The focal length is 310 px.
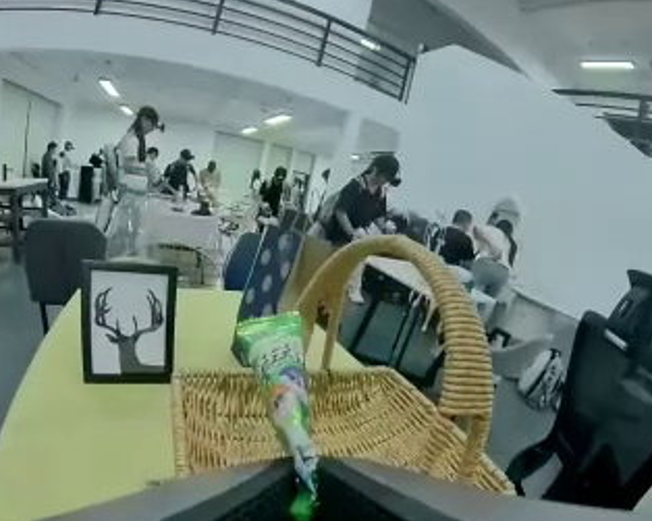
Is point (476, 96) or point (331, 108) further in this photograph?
point (331, 108)

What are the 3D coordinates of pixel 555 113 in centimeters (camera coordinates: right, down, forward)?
(245.9, -164.7, 294.8)

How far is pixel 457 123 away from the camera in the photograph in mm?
3951

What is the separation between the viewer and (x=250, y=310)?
0.57 metres

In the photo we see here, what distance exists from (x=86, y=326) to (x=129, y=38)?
4.27m

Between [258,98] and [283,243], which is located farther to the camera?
[258,98]

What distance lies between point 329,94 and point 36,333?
4.45 m

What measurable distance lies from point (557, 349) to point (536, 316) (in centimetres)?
33.0

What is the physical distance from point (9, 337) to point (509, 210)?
4.52m

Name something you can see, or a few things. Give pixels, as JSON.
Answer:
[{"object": "black office chair", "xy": [628, 391]}, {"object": "sachet", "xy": [277, 376]}, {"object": "basket", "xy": [356, 422]}]

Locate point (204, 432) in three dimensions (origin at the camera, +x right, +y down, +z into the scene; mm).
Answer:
(-84, 118, 186)

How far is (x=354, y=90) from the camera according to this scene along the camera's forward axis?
4533 millimetres

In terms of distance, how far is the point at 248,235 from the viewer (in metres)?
1.55

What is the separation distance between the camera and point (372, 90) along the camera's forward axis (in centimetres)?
466.6

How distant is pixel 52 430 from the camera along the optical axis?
29.7 cm

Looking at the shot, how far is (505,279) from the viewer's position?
98.69 inches

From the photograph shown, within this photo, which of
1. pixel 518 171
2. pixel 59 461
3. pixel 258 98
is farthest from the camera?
pixel 258 98

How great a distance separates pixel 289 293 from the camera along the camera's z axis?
20.54 inches
